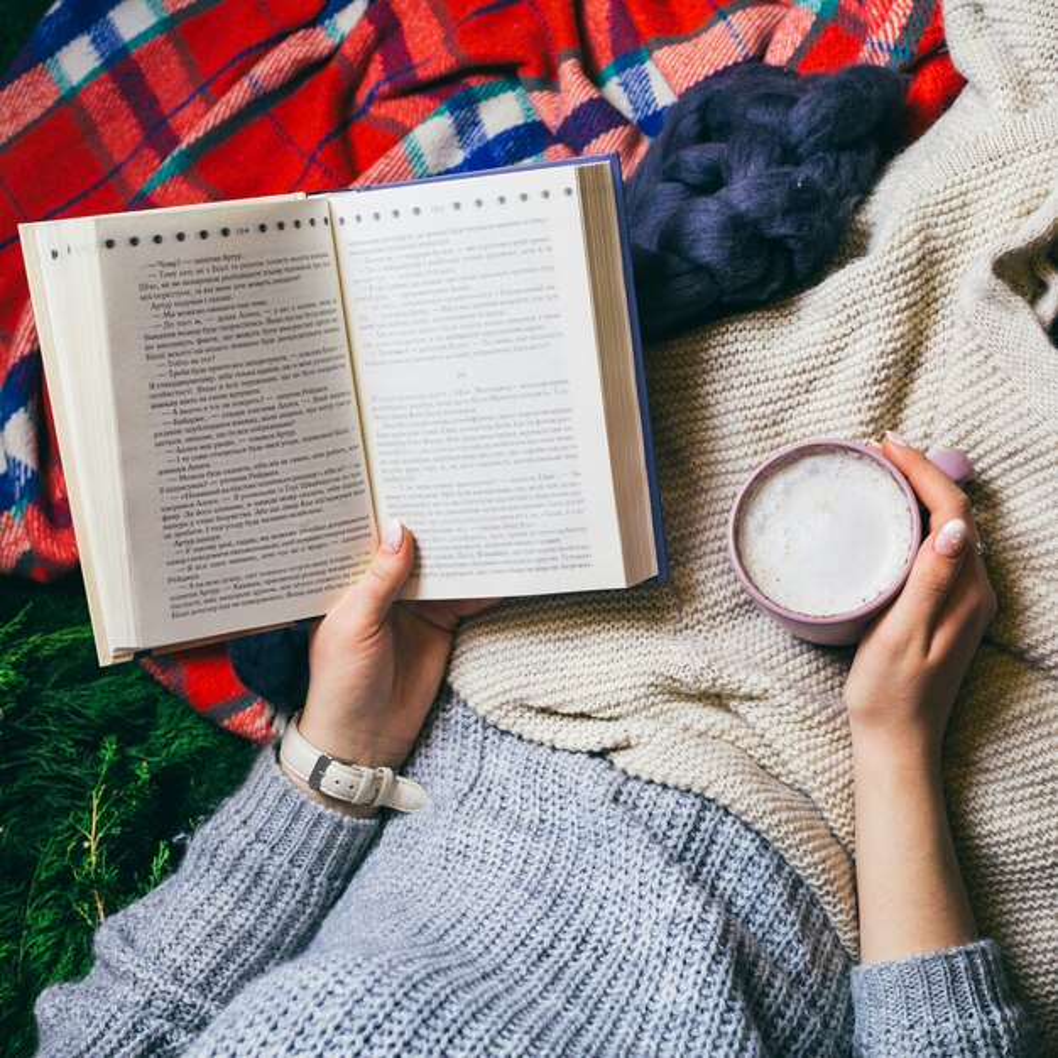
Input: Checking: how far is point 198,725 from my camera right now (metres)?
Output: approx. 0.899 meters
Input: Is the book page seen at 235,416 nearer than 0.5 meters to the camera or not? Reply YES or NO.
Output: NO
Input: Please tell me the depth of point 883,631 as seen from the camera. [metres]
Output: approx. 0.729 meters
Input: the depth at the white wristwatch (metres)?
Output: approx. 0.796 meters
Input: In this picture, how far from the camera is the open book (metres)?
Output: approx. 0.746 meters
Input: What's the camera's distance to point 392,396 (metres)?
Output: approx. 0.744 meters
